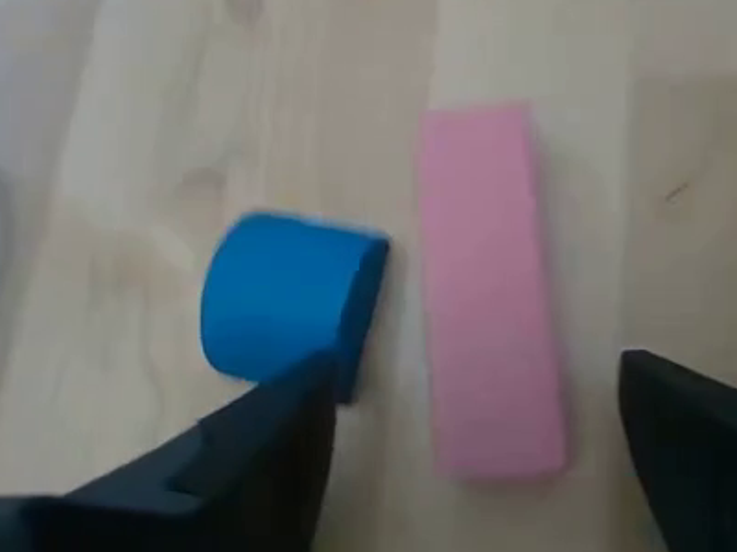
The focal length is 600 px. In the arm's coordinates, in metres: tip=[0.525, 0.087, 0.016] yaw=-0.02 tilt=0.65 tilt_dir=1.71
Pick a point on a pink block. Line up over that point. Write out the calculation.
Pink block: pixel (465, 238)
Spot straight below the gripper: (481, 398)
Gap right in the image ~ -0.003 m
Gap up in the image ~ 0.031 m
Image right, in the arm's axes = (cos(yaw), sin(yaw)) = (cos(-0.02), sin(-0.02)) = (1.000, -0.020)
Image up, in the arm's axes = (-sin(yaw), cos(yaw)) = (0.020, 1.000)
Move = gap right * image right + gap up * image up = -0.003 * (1.000, -0.020) + 0.031 * (0.020, 1.000) = (-0.002, 0.031) m
Goal = tip + move = (0.525, 0.087) + (-0.002, 0.031) = (0.523, 0.118) m
Distance to move = sqrt((-0.002)**2 + 0.031**2) = 0.031 m
Lined up before the move (within 0.02 m)? 0.031 >= 0.02, so no
